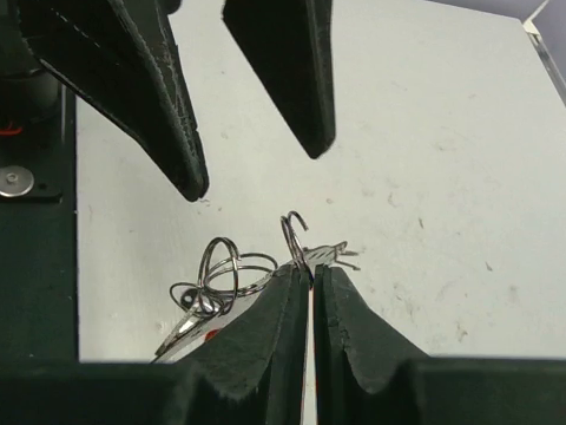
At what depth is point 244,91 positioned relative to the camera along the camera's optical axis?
56.6cm

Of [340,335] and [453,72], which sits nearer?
[340,335]

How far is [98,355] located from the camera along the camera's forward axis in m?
0.388

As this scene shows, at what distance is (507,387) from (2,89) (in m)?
0.453

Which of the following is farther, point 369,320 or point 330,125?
point 330,125

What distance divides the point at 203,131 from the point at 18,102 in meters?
0.165

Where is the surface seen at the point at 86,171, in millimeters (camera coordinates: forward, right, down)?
(460, -170, -36)

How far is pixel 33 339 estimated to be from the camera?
0.378m

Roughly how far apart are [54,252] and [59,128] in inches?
4.60

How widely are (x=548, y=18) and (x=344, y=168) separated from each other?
0.562 metres

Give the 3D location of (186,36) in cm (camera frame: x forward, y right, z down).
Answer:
(57.9, -10.6, -19.7)

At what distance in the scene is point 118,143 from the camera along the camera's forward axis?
1.587 feet

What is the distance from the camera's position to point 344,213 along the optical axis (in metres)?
0.529

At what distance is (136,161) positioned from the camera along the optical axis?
18.94 inches

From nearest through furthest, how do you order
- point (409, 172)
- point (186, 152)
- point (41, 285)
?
point (186, 152), point (41, 285), point (409, 172)

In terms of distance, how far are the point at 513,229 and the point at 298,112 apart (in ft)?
1.642

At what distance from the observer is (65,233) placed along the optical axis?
1.393 ft

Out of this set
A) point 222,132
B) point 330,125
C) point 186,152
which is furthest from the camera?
point 222,132

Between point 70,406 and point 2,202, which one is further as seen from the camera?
point 2,202

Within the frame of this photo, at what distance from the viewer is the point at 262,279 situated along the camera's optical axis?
0.456 meters

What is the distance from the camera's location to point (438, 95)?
0.680 metres

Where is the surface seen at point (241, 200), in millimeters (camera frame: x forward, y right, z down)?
(496, -39, -12)

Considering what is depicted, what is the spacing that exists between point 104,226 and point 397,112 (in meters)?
0.378
